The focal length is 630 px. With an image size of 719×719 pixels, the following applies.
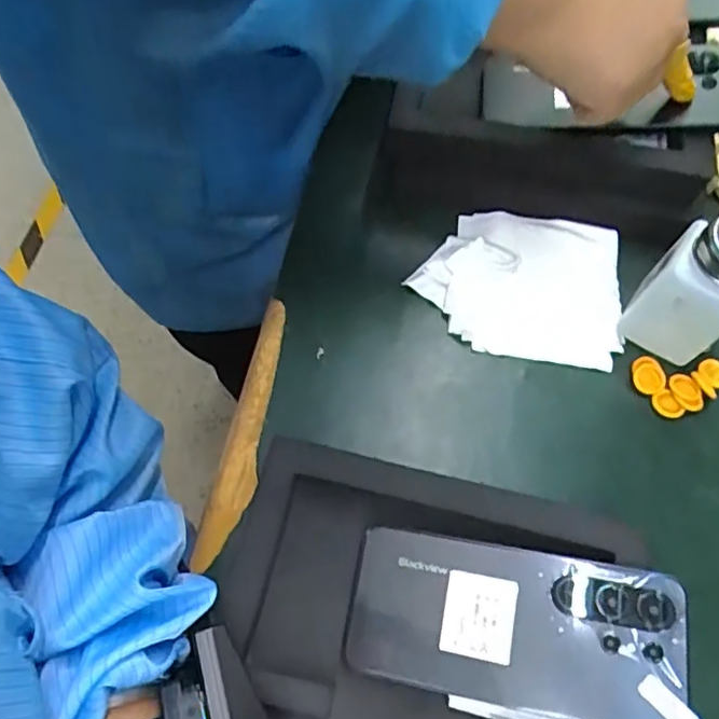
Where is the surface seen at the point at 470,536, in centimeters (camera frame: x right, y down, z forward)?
(6.2, 9.8, 34.9)

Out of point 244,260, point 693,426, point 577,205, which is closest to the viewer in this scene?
point 693,426

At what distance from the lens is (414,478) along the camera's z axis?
361 millimetres

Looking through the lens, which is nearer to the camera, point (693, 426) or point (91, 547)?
point (91, 547)

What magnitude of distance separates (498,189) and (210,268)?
31.1 cm

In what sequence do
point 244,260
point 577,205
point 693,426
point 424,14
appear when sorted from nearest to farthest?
point 424,14 < point 693,426 < point 577,205 < point 244,260

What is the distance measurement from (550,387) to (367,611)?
18.9cm

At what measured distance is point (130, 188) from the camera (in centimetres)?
51.0

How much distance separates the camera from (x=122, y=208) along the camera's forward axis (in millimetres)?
548

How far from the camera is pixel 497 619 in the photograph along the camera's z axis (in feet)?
1.085

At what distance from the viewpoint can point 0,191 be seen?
1.066 meters

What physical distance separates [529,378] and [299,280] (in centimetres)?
18.1

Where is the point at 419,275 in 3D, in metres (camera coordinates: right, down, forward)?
(0.043, -0.060, 0.447)

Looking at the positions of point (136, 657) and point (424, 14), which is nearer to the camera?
point (136, 657)

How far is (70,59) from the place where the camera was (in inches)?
12.25

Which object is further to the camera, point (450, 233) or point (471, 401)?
point (450, 233)

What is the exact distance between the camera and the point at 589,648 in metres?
0.317

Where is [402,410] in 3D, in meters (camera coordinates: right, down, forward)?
(0.029, 0.034, 0.419)

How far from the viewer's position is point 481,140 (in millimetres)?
413

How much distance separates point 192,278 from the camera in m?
0.649

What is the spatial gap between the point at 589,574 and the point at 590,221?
254mm

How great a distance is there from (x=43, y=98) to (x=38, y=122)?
0.053 metres

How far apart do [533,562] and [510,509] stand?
0.100ft
